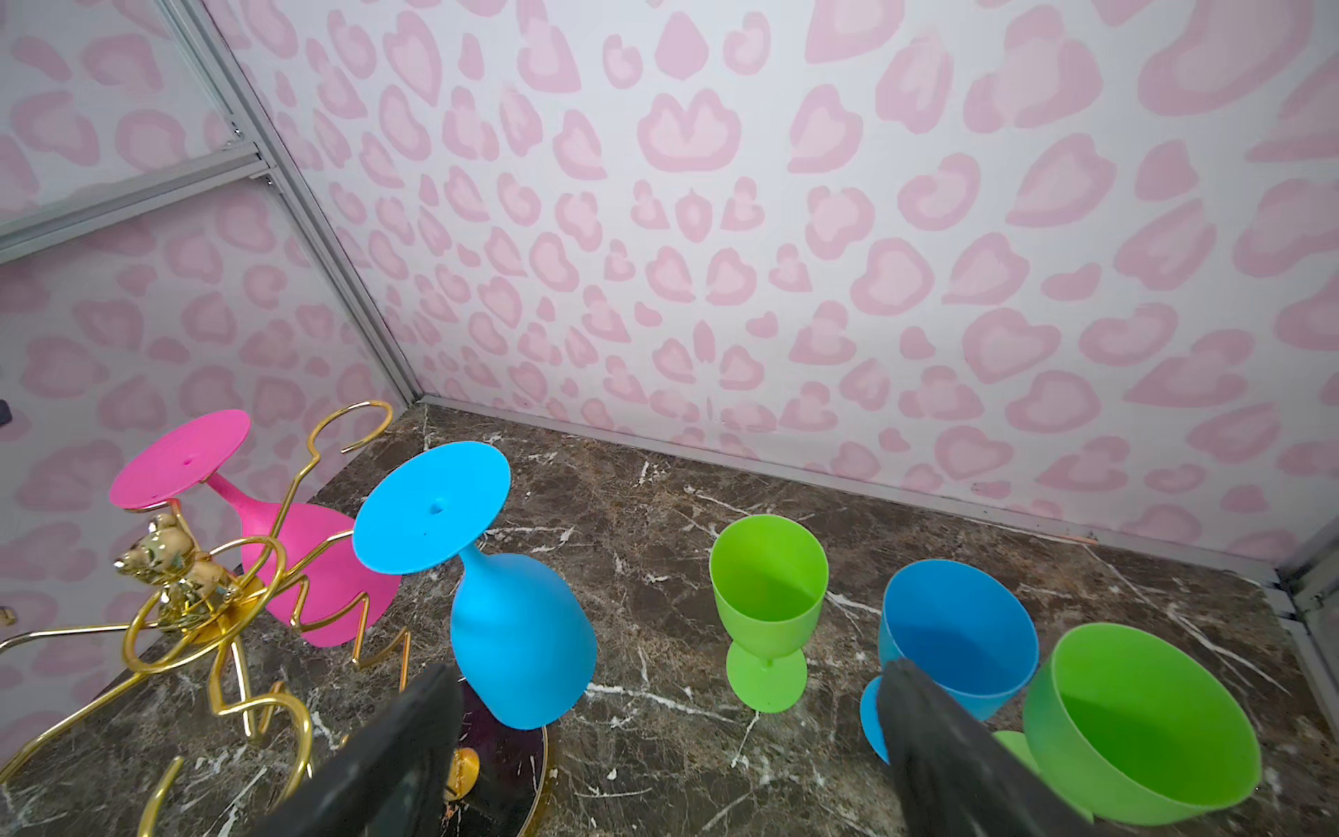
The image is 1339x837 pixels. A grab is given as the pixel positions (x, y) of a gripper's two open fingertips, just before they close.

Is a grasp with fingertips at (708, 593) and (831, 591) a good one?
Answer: Yes

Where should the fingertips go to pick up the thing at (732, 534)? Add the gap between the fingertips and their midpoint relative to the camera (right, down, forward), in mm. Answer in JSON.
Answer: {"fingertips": [[709, 588], [829, 597]], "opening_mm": 90, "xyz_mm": [78, 123, 358]}

